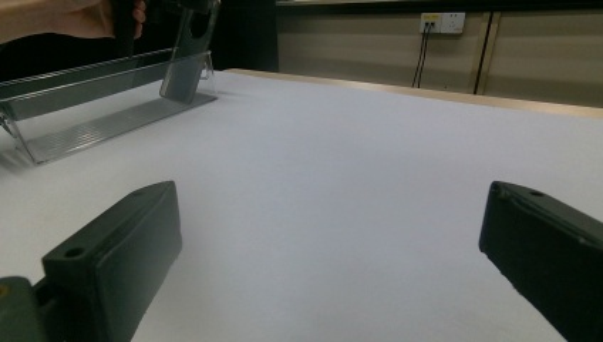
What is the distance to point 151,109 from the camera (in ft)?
1.344

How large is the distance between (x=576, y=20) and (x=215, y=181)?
58.79 inches

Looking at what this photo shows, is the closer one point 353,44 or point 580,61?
point 580,61

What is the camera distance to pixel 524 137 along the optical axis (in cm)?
30.1

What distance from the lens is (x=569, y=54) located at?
1187mm

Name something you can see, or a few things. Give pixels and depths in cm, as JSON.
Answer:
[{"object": "rack", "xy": [91, 107], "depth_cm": 35.3}]

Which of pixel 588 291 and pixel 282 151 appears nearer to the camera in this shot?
pixel 588 291

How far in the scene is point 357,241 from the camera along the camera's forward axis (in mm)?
205

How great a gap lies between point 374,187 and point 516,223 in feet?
0.585

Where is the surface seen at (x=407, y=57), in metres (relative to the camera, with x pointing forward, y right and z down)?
(1.467, 0.507, -0.537)

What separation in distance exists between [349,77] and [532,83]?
82.0 centimetres

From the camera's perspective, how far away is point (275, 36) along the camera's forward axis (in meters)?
1.592

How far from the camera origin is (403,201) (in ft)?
0.775

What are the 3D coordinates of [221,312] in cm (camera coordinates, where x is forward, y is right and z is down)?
(16.9, -4.4, 7.8)

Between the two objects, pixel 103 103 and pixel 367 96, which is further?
pixel 367 96

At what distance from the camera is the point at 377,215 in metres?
0.225

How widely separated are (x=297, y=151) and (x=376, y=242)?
0.145 meters

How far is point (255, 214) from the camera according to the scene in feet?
0.784
